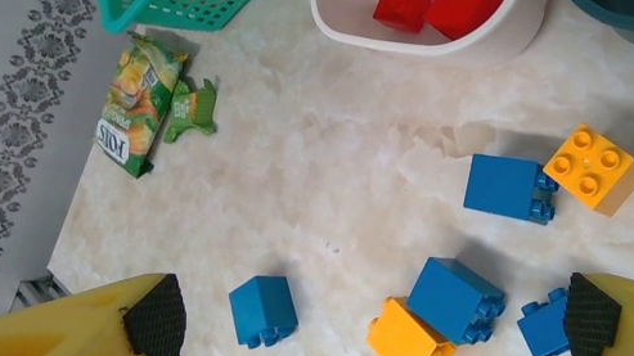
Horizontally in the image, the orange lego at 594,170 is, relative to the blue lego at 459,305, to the right.
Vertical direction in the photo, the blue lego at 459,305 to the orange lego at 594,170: up.
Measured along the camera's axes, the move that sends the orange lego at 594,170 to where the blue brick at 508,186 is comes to 3 cm left, 1 cm down and 3 cm forward.
